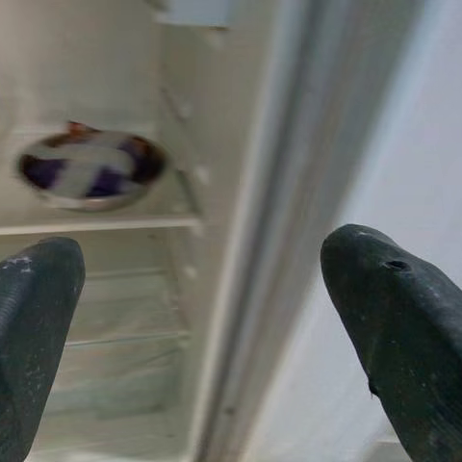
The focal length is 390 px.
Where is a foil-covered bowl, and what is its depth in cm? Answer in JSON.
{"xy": [91, 168], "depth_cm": 40.6}
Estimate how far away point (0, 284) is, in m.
0.068
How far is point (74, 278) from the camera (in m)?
0.092
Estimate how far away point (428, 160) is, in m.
0.189
